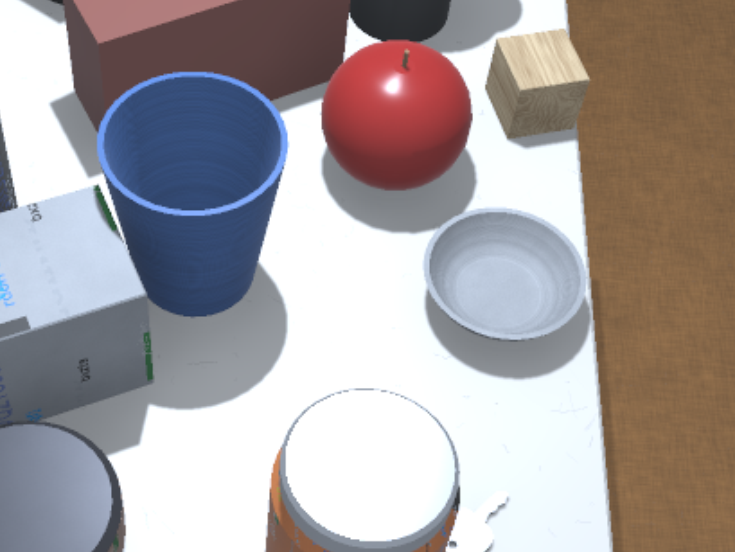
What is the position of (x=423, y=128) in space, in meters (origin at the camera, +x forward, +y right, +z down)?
(0.668, 0.027, -0.073)

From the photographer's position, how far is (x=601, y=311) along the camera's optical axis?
1.626m

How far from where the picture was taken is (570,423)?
2.119 feet

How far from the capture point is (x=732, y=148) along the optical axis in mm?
1802

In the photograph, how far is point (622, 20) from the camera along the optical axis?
1.928 m

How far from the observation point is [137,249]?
0.620 meters

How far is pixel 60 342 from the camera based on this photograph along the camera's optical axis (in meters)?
0.575

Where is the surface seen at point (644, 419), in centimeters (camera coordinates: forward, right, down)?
(154.2, 31.5, 16.4)

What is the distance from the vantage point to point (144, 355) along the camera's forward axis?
24.11 inches

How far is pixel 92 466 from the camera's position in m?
0.569

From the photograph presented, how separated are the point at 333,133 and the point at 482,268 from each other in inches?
4.06

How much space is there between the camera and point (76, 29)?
68.4 centimetres

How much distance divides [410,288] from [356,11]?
0.192 meters

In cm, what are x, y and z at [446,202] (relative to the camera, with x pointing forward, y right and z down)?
(71.9, 4.2, -3.9)
